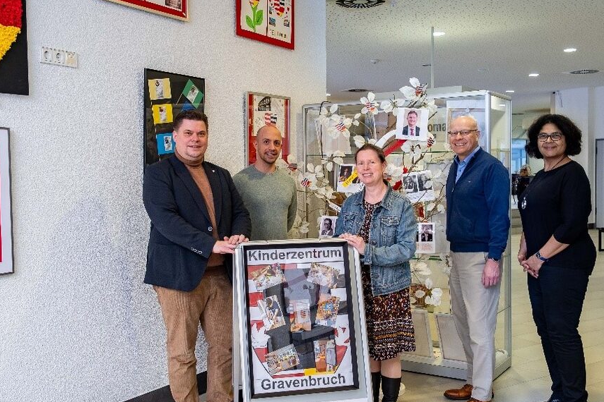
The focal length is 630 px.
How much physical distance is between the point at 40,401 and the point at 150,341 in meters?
0.70

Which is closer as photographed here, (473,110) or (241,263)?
(241,263)

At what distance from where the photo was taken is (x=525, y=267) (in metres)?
3.45

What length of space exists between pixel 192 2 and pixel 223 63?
1.32ft

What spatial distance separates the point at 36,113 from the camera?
2.82 meters

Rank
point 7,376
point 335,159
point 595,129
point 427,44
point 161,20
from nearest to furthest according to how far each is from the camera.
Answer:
point 7,376 → point 161,20 → point 335,159 → point 427,44 → point 595,129

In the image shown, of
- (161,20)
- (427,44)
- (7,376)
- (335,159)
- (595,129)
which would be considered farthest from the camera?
(595,129)

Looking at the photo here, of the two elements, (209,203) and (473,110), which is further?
(473,110)

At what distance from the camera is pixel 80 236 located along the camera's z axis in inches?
119

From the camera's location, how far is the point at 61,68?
9.62 feet

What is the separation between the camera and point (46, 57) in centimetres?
286

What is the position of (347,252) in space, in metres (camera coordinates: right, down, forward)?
(0.21, 0.24, 2.92)

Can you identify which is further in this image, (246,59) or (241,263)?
(246,59)

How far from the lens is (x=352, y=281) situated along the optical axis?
9.59 feet

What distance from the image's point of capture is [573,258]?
3.25 metres

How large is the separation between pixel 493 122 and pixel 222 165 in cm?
170

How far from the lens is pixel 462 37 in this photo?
28.3ft

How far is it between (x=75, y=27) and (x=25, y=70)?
0.39 meters

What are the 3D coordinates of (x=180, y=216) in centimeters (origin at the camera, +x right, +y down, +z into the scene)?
(-58, 7, 300)

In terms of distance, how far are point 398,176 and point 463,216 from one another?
0.44m

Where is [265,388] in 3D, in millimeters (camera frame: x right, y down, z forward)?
(-161, 824, 2762)

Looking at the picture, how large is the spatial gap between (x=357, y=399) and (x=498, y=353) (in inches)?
73.1

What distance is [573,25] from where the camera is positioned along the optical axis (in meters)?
8.01
